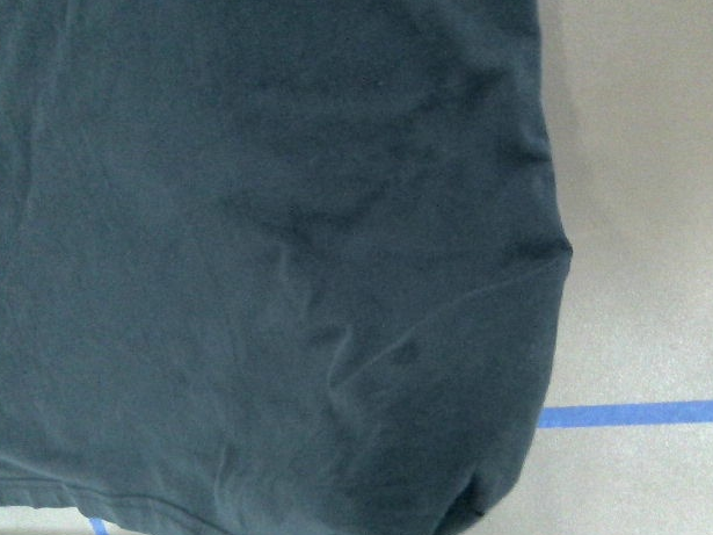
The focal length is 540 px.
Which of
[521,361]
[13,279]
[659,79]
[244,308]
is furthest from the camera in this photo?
[13,279]

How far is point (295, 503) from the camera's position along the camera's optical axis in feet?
0.830

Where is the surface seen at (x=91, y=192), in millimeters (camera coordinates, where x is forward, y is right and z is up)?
(251, -124, 35)

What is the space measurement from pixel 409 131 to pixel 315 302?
0.081 metres

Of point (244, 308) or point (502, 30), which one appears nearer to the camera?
point (502, 30)

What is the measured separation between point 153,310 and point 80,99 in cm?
10.1

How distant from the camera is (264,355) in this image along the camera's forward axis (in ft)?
0.821

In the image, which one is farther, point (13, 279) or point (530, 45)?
point (13, 279)

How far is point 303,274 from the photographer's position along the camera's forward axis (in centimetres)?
22.8

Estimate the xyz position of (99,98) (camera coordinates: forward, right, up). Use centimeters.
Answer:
(23.5, -11.3, 7.4)

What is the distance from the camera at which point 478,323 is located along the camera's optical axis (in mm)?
214

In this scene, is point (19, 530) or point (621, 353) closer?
point (621, 353)

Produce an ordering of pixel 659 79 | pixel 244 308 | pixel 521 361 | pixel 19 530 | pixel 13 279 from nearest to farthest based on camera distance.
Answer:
pixel 659 79 < pixel 521 361 < pixel 244 308 < pixel 13 279 < pixel 19 530

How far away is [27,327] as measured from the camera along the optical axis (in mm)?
288

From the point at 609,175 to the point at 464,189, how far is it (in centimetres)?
5.1

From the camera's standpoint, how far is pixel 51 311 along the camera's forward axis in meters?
0.279

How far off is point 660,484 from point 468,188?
0.150m

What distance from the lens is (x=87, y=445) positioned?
0.301 metres

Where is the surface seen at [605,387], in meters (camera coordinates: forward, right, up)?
(0.219, 0.102, -0.049)

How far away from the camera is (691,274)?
7.76 inches

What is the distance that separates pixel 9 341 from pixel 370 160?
0.758ft

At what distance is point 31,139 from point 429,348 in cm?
20.7

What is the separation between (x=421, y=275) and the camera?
0.716ft
